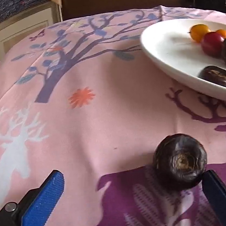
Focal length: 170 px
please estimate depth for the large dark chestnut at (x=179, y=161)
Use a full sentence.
The image puts the large dark chestnut at (x=179, y=161) at a depth of 0.103 m.

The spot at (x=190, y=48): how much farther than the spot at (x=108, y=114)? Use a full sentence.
With the spot at (x=108, y=114) set to zero depth, the spot at (x=190, y=48) sits at 0.069 m.

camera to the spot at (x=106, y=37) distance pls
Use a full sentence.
The camera is separated from the spot at (x=106, y=37) by 0.333 m.

